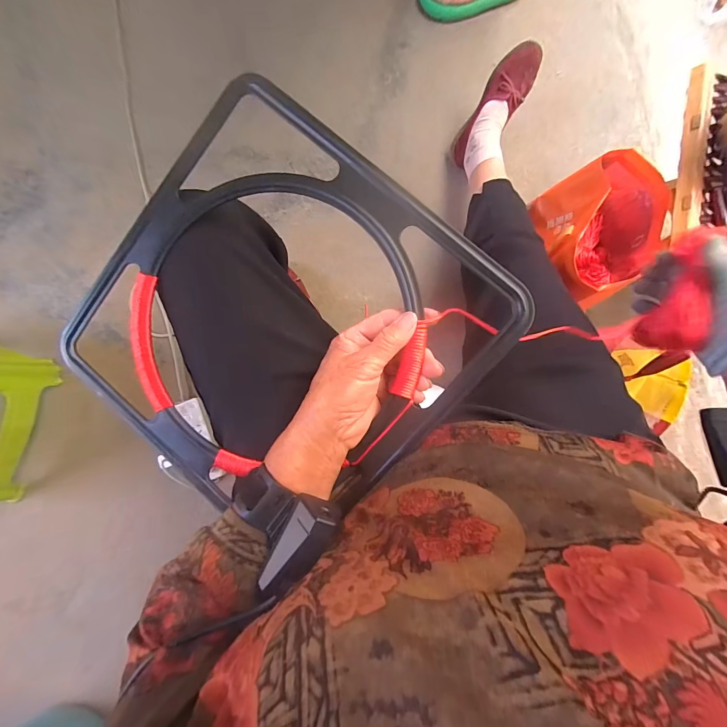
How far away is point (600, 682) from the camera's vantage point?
0.131 meters

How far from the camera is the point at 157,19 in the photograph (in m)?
0.916

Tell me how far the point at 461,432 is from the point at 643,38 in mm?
1225

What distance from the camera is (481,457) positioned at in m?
0.255

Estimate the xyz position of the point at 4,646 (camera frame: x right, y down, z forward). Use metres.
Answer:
(-0.925, 0.728, 0.915)

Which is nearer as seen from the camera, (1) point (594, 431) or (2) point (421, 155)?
(1) point (594, 431)

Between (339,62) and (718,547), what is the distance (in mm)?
1118

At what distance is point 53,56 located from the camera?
934 millimetres

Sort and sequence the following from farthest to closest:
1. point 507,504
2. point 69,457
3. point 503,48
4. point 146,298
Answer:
point 69,457 → point 503,48 → point 146,298 → point 507,504

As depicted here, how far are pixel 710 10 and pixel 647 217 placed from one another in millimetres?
793

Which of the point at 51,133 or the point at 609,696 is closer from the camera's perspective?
the point at 609,696

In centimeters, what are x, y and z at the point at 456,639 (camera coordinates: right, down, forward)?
(4.0, 12.0, 15.4)

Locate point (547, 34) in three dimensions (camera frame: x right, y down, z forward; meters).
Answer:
(0.468, -0.836, 0.902)

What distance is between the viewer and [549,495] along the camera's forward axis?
212mm

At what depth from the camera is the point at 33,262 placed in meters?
0.937

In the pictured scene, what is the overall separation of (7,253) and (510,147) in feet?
4.289

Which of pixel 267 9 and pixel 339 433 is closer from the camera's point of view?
pixel 339 433

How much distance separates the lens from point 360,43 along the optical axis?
899 mm

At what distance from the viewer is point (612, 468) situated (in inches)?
10.27

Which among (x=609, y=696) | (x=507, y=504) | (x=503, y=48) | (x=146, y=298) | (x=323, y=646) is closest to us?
(x=609, y=696)

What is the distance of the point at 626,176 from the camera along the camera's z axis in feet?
2.079

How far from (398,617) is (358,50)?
1.163 m

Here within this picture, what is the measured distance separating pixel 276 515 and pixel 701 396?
0.618m
